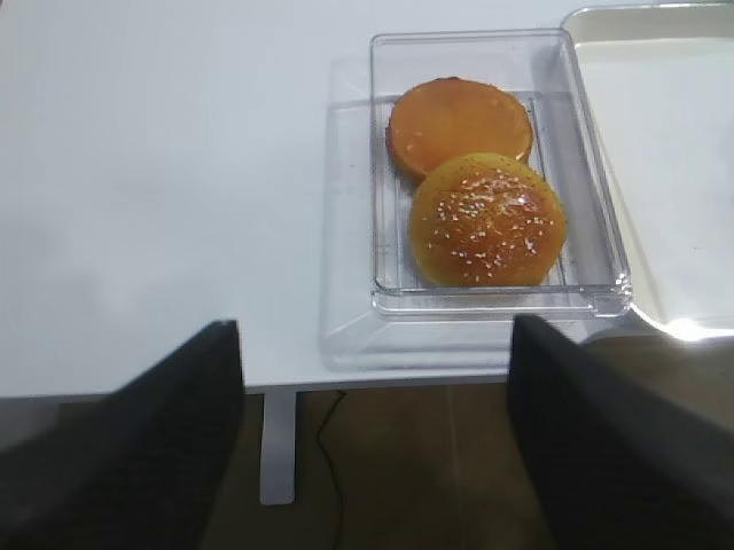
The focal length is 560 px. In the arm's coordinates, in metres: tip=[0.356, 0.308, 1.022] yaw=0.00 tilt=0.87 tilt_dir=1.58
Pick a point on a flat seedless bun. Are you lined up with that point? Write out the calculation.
Flat seedless bun: pixel (459, 125)
Spot straight below the gripper: (367, 533)
Gap right in the picture ≈ 0.061 m
Gap up in the picture ≈ 0.217 m
Picture right, in the arm's axes = (cos(yaw), sin(yaw)) = (cos(0.00), sin(0.00)) = (1.000, 0.000)
Picture up, in the arm's axes = (-sin(yaw), cos(yaw)) = (0.000, 1.000)
Move = gap right × picture right + gap up × picture up = 0.061 × (1.000, 0.000) + 0.217 × (0.000, 1.000) = (0.061, 0.217) m
Target = tip + move = (0.356, 0.308) + (0.061, 0.217) = (0.417, 0.525) m
Length of the move = √(0.061² + 0.217²) = 0.225 m
Lined up (within 0.02 m)? 0.225 ≥ 0.02, so no
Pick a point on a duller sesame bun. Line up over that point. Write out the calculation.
Duller sesame bun: pixel (487, 221)
Spot straight below the gripper: (367, 533)
Gap right in the picture ≈ 0.063 m
Gap up in the picture ≈ 0.121 m
Picture right, in the arm's axes = (cos(yaw), sin(yaw)) = (cos(0.00), sin(0.00)) = (1.000, 0.000)
Picture up, in the arm's axes = (-sin(yaw), cos(yaw)) = (0.000, 1.000)
Move = gap right × picture right + gap up × picture up = 0.063 × (1.000, 0.000) + 0.121 × (0.000, 1.000) = (0.063, 0.121) m
Target = tip + move = (0.356, 0.308) + (0.063, 0.121) = (0.419, 0.429) m
Length of the move = √(0.063² + 0.121²) = 0.136 m
Lined up before the move (within 0.02 m)? 0.136 ≥ 0.02, so no
